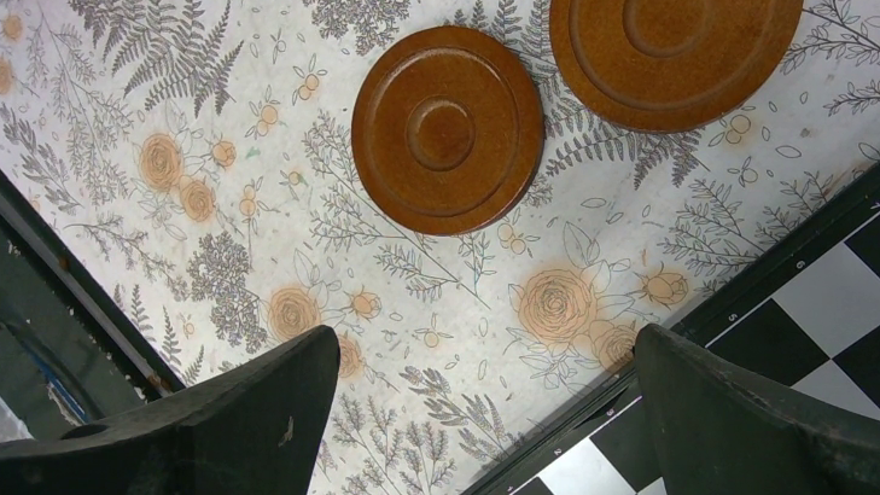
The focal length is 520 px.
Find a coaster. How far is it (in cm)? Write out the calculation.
Location: (447, 112)
Edge pixels: (447, 27), (447, 233)
Apparent size = 233 - 27 = 206 px
Real size: about 10.7 cm
Depth = focal length * real size / apparent size = 520 * 10.7 / 206 = 27.0 cm
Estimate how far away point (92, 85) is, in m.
0.37
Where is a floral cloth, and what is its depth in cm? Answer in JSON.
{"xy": [165, 86], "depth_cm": 34.9}
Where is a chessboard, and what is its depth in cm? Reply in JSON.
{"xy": [855, 315], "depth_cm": 21.6}
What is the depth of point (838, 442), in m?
0.07
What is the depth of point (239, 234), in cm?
34.3
